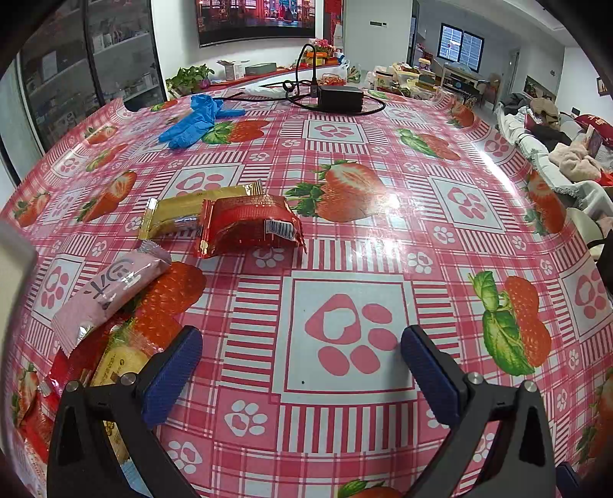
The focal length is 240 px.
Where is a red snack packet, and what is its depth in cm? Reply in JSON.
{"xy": [233, 223], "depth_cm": 12.2}
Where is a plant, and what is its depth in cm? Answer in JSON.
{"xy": [188, 78], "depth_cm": 127.9}
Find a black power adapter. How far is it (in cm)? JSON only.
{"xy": [337, 99], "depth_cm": 28.5}
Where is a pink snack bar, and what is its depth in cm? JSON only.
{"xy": [135, 270], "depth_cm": 12.0}
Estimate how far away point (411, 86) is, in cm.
80.6
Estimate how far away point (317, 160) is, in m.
0.207
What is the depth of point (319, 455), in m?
0.078
